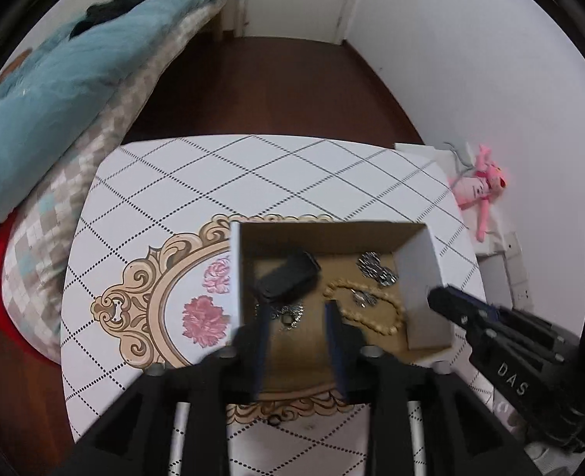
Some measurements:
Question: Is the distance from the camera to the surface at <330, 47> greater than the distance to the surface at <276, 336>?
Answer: Yes

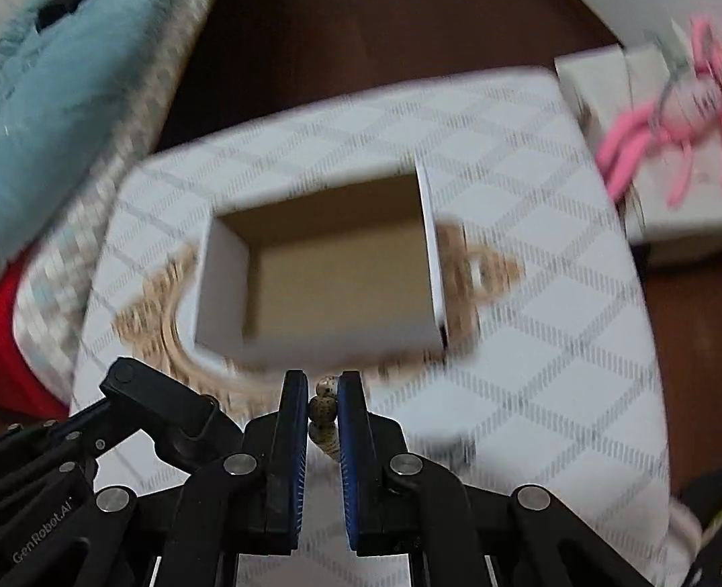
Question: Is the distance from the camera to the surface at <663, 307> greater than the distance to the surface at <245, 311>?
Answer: Yes

